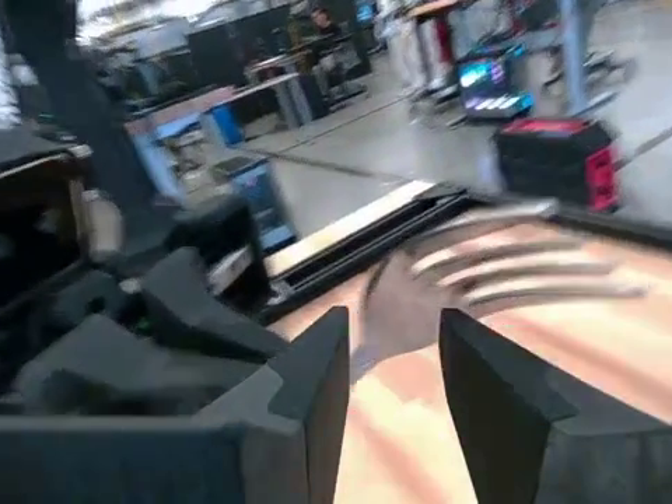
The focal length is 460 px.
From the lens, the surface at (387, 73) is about 17 ft away.
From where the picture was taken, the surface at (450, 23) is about 12 ft away.
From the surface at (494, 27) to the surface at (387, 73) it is 6 ft.
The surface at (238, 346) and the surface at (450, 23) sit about 13 ft from each other.
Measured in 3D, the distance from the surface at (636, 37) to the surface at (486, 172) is 9 ft.
